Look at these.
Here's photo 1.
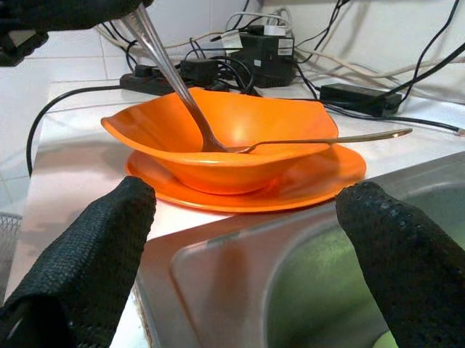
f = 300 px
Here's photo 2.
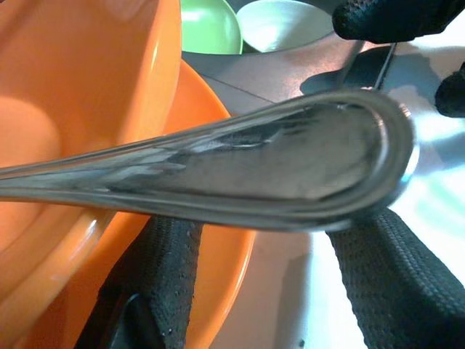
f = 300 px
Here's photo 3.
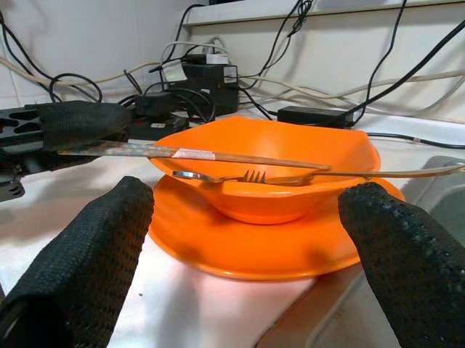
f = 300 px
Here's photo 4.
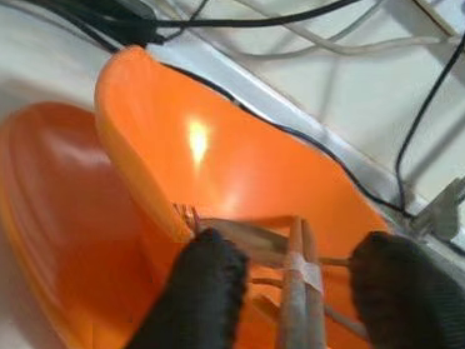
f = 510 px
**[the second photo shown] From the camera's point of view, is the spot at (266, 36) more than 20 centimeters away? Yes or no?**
yes

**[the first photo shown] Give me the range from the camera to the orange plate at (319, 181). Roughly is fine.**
around 26 centimeters

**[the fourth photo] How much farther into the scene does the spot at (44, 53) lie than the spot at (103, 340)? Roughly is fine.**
around 19 centimeters

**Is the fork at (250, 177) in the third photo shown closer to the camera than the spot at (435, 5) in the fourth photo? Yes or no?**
yes

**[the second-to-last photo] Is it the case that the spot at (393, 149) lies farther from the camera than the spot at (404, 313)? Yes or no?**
yes

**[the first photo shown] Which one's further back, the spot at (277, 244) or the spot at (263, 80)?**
the spot at (263, 80)

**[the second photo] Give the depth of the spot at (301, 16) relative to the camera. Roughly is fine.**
around 43 centimeters

